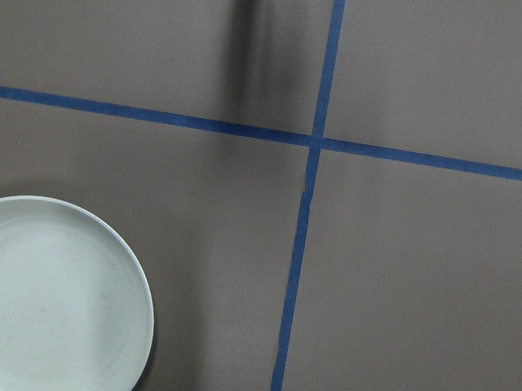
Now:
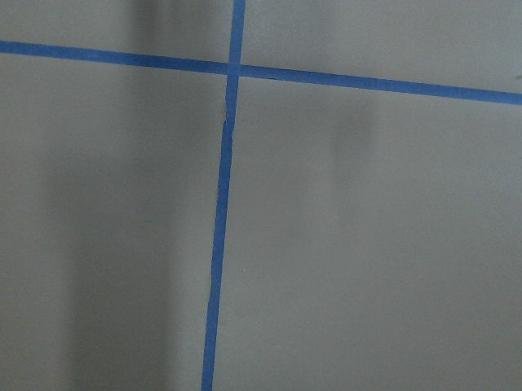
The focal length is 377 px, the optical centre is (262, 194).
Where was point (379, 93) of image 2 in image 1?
[458, 173]
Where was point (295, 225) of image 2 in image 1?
[365, 298]
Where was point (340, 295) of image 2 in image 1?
[404, 370]
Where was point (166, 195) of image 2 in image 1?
[241, 260]
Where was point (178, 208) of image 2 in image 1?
[251, 274]
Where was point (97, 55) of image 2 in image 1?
[185, 121]
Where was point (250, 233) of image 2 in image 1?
[320, 303]
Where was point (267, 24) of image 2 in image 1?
[353, 101]
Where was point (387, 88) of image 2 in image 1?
[465, 169]
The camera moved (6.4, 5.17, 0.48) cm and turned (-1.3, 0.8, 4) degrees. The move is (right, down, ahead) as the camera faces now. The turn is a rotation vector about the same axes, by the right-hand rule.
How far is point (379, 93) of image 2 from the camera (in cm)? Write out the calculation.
Same point in image 1: (458, 173)
Lens distortion: small
With the camera's turn undone = (458, 173) rotated by (1.3, -0.8, -4) degrees = (450, 151)
Parallax in x = 450 - 379 = 71 px
Pixels from centre = 450 - 262 = 188 px
Depth = (focal length * move right - pixels from centre * move ahead) / parallax = (377 * 6.4 - 188 * 0.48) / 71 = (2412.8 - 90.24) / 71 = 2322.56 / 71 = 32.7 cm
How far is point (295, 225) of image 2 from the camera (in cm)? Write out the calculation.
Same point in image 1: (365, 298)
Lens distortion: small
With the camera's turn undone = (365, 298) rotated by (1.3, -0.8, -4) degrees = (365, 281)
Parallax in x = 365 - 295 = 70 px
Pixels from centre = 365 - 262 = 103 px
Depth = (focal length * move right - pixels from centre * move ahead) / parallax = (377 * 6.4 - 103 * 0.48) / 70 = (2412.8 - 49.44) / 70 = 2363.36 / 70 = 33.8 cm
